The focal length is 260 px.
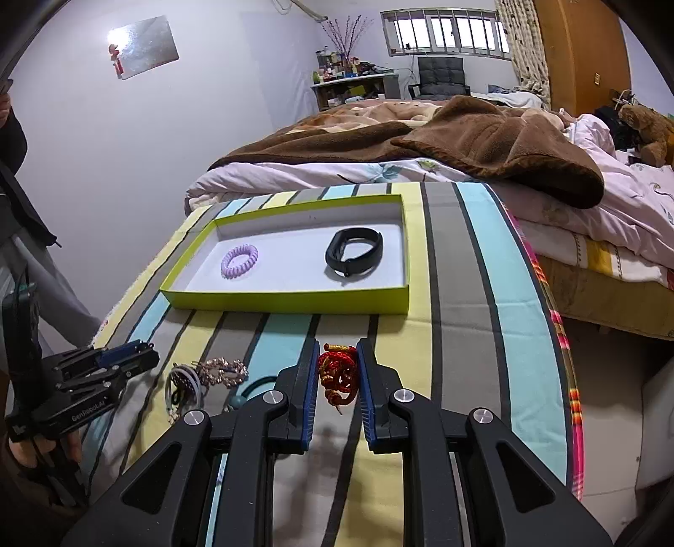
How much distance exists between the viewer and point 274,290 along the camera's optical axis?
26.4 cm

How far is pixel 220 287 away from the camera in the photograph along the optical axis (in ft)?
0.944

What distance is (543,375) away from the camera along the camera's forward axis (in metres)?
0.134

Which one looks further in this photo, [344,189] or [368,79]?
[368,79]

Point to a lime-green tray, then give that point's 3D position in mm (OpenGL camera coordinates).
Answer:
(286, 302), at (-42, -17, -224)

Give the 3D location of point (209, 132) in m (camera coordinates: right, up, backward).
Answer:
(-0.780, 0.931, -1.272)

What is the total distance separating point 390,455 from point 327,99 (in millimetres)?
2739

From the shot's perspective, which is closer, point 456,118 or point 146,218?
point 456,118

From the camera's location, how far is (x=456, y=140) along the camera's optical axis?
52.0 cm

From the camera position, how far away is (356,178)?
53.7 centimetres

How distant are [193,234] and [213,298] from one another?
24.1cm

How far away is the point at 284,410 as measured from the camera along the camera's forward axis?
74mm

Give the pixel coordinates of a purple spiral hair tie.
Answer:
(239, 259)

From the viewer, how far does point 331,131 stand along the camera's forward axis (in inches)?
30.92

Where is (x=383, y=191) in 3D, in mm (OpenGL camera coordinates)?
(72, 137, -366)

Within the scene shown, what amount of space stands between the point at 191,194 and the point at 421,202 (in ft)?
2.459

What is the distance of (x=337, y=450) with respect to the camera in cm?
14.4

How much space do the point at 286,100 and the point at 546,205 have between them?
211.8cm

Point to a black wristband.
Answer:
(353, 251)

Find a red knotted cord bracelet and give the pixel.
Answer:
(337, 374)

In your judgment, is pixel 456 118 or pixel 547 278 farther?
pixel 456 118

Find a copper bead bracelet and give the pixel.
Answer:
(223, 372)
